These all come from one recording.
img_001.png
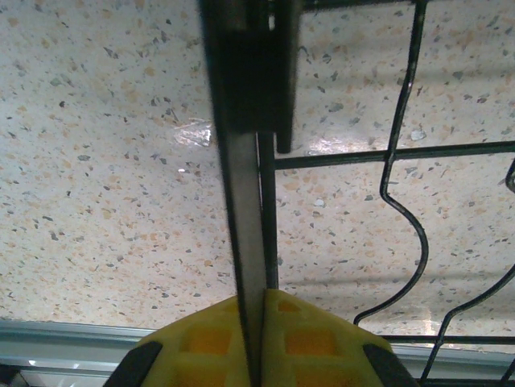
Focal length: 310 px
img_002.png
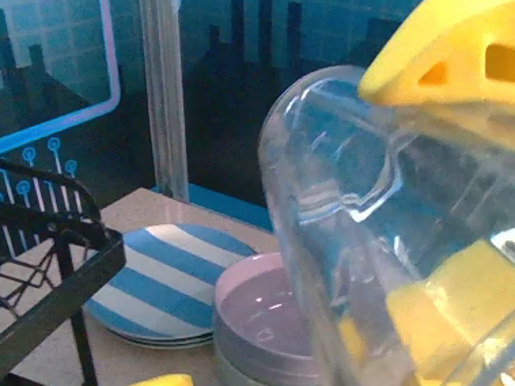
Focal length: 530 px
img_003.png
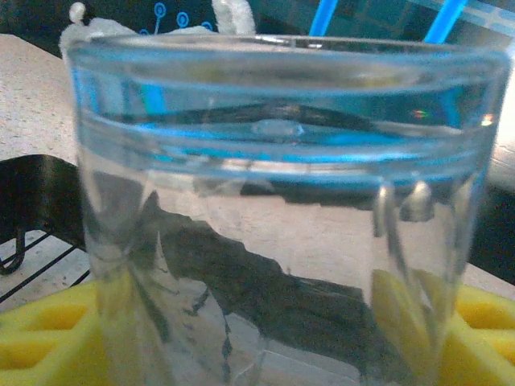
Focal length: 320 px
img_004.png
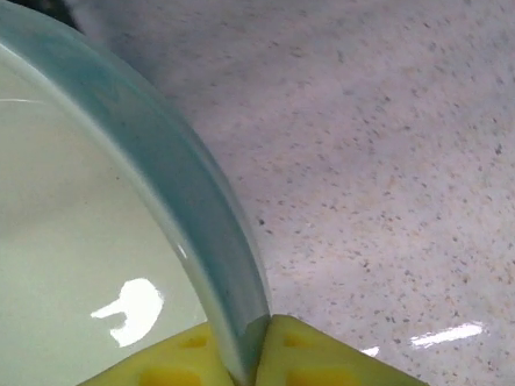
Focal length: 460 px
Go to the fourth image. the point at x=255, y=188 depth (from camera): 13.0 in
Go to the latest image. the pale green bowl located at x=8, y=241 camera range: 5.3 in
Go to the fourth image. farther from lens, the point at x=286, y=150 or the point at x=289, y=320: the point at x=286, y=150
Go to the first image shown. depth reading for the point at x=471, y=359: 7.3 in
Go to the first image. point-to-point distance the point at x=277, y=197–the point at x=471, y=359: 6.7 in
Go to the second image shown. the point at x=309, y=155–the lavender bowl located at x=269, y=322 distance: 15.7 in
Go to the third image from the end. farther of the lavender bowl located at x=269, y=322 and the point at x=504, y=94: the lavender bowl located at x=269, y=322
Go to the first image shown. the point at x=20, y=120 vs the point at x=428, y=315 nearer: the point at x=20, y=120
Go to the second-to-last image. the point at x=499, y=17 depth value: 11.7 in
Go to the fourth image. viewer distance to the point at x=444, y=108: 11.8 in
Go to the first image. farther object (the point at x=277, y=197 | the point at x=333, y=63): the point at x=277, y=197
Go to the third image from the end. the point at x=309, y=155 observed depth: 5.0 in
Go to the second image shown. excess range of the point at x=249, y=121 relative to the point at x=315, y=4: 5.1 in
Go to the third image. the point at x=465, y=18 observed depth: 12.0 in
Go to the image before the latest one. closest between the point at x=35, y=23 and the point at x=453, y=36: the point at x=453, y=36
